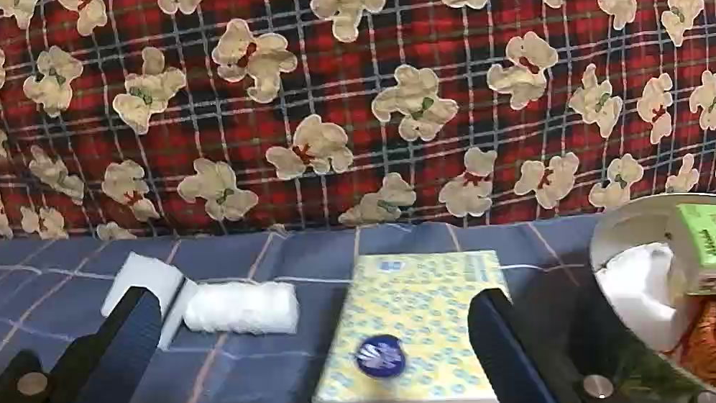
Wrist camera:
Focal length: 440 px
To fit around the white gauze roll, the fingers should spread 3.4 cm.
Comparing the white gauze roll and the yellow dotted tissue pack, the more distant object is the white gauze roll.
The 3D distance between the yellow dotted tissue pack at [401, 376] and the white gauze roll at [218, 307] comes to 15.4 cm.
